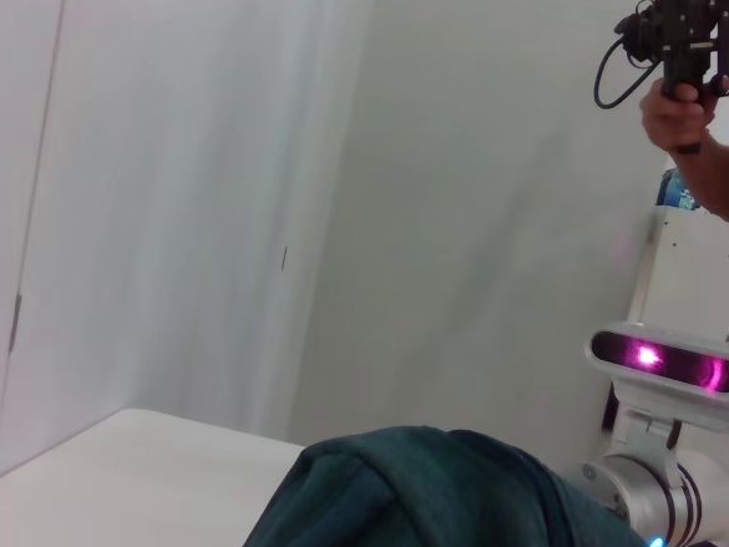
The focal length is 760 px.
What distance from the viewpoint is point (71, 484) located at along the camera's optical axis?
2.004 ft

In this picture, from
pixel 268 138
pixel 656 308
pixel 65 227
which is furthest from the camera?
pixel 656 308

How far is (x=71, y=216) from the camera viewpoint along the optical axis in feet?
1.956

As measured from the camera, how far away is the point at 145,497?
2.018ft

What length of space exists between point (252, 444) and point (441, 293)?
989mm

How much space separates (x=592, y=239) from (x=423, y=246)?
368 millimetres

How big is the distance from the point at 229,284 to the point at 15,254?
519mm

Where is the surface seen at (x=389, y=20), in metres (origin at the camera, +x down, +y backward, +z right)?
(-0.546, -1.642, 0.054)

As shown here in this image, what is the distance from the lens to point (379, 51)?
1.654 metres

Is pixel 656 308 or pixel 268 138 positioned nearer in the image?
pixel 268 138

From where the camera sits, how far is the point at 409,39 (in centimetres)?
164.3

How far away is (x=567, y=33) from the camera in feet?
5.287

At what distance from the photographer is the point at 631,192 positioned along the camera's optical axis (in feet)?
5.391

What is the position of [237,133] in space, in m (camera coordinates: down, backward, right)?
(-0.171, -0.930, -0.156)

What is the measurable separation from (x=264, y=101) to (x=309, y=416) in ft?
3.150

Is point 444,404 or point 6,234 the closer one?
point 6,234

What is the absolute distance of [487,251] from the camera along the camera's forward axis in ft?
5.546
